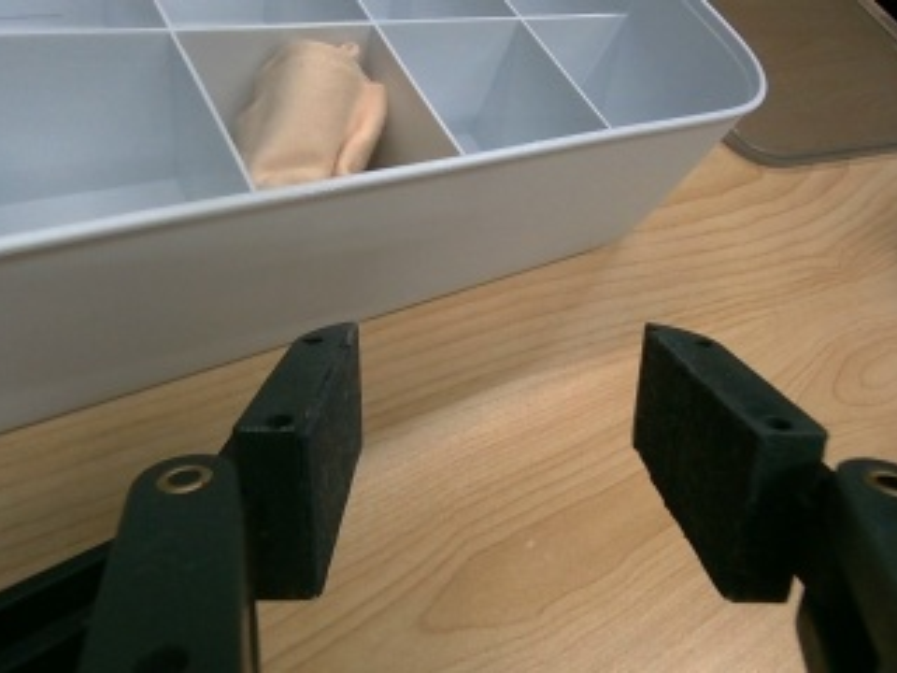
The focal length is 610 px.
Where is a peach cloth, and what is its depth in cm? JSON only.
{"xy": [312, 119], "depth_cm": 16.7}
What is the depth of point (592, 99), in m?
0.272
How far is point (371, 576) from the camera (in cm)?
16.2
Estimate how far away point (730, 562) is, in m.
0.074
